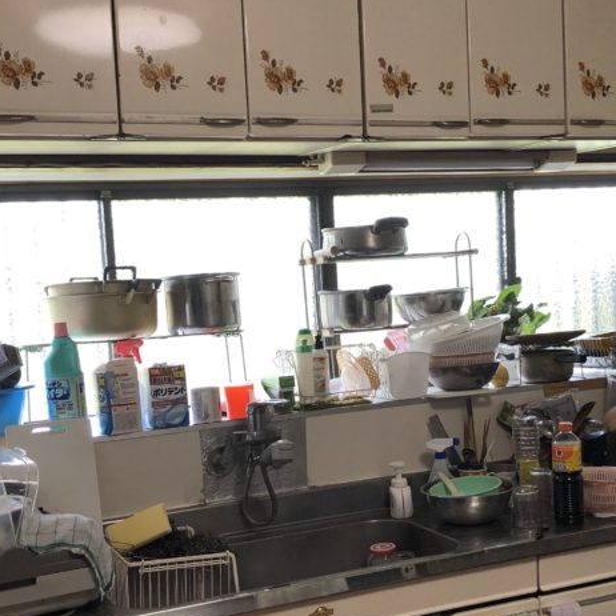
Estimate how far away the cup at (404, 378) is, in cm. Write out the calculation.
Edges: (406, 351), (406, 399)
Actual size ≈ 14.3 cm
Apparent size = 399 − 351 = 48 px
Focal length ≈ 1100 px
Depth = focal length × actual size ÷ apparent size = 1100 × 14.3 ÷ 48 = 327.7 cm
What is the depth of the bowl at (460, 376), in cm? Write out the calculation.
Edges: (429, 375), (496, 371)
Actual size ≈ 19.4 cm
Apparent size = √((496 − 429)² + (375 − 371)²) = 67 px
Depth = focal length × actual size ÷ apparent size = 1100 × 19.4 ÷ 67 = 318.5 cm
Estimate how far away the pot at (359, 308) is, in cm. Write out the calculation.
Edges: (319, 313), (392, 305)
Actual size ≈ 20.7 cm
Apparent size = √((392 − 319)² + (313 − 305)²) = 73 px
Depth = focal length × actual size ÷ apparent size = 1100 × 20.7 ÷ 73 = 311.9 cm
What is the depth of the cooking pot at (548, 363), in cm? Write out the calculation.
Edges: (520, 366), (577, 362)
Actual size ≈ 18.1 cm
Apparent size = √((577 − 520)² + (366 − 362)²) = 57 px
Depth = focal length × actual size ÷ apparent size = 1100 × 18.1 ÷ 57 = 349.3 cm
